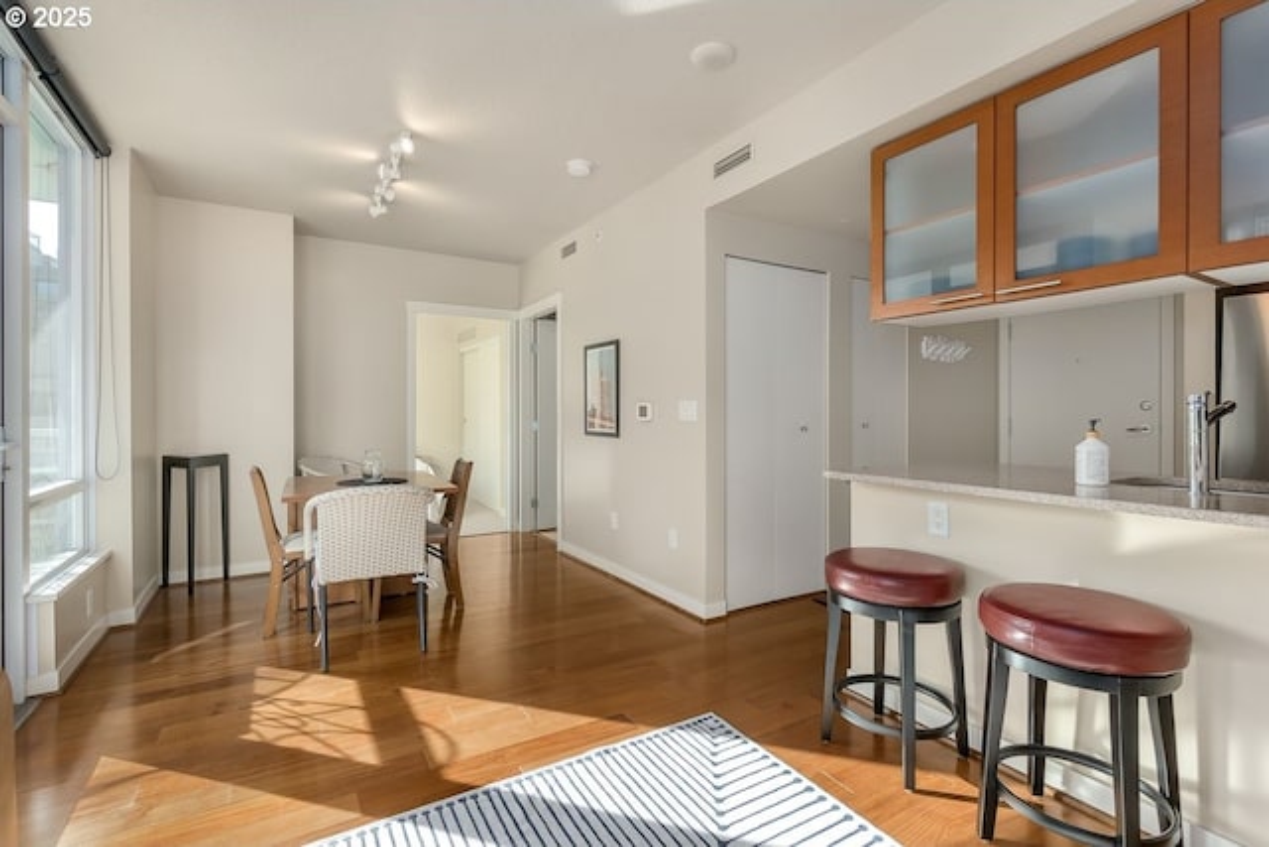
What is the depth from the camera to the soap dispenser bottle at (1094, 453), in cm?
189.3
